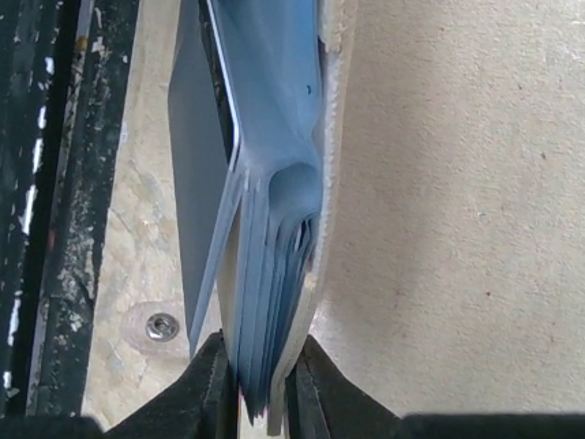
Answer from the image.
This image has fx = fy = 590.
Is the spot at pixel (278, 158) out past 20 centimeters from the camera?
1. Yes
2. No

2

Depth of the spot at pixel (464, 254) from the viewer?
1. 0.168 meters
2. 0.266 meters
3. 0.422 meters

1

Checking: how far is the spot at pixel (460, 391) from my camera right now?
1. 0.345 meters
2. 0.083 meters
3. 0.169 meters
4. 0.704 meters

3

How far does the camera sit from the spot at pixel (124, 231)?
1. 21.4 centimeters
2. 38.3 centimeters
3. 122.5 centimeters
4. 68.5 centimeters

1

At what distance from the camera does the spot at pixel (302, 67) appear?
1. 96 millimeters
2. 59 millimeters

1

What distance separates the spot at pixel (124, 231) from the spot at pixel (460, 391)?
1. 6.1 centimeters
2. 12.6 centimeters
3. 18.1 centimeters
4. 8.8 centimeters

2

